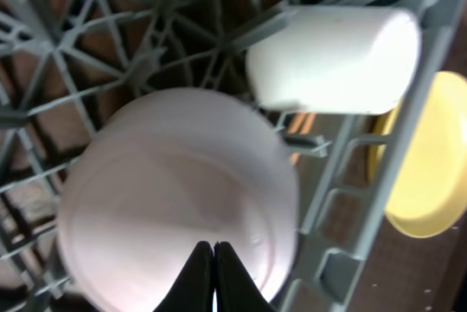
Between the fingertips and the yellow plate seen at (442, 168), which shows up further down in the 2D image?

the fingertips

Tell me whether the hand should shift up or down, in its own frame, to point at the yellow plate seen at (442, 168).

down

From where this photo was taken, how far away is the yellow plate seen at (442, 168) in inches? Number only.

13.7

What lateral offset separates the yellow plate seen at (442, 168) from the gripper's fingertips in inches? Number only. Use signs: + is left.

-11.5

